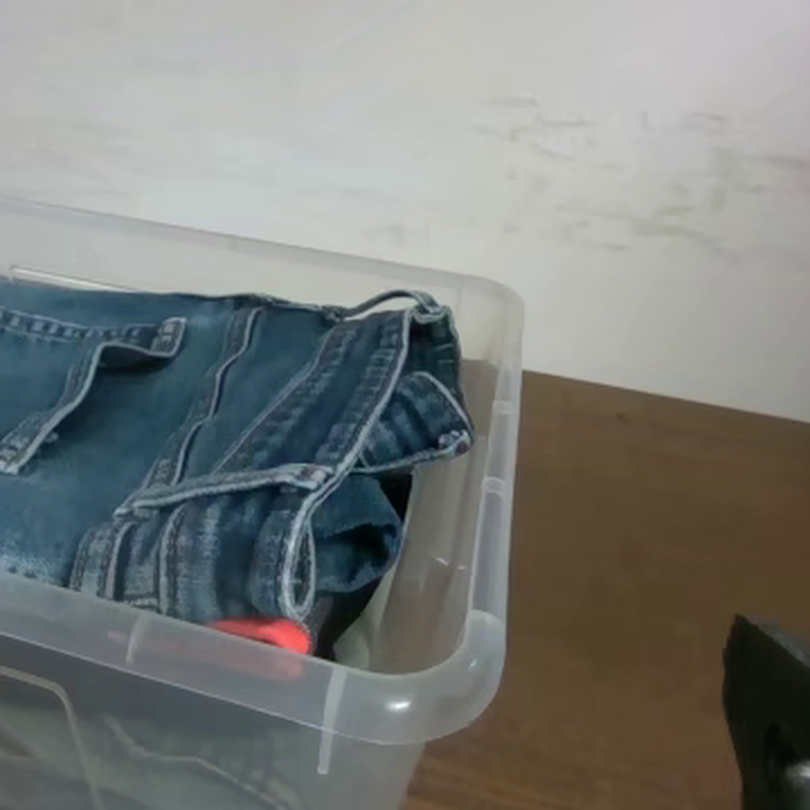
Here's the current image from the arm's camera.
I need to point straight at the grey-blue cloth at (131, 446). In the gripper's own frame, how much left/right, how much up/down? It's 6.5 centimeters to the left and 4.8 centimeters down in the gripper's frame.
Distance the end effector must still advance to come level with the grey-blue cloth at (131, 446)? 15.2 centimeters ahead.
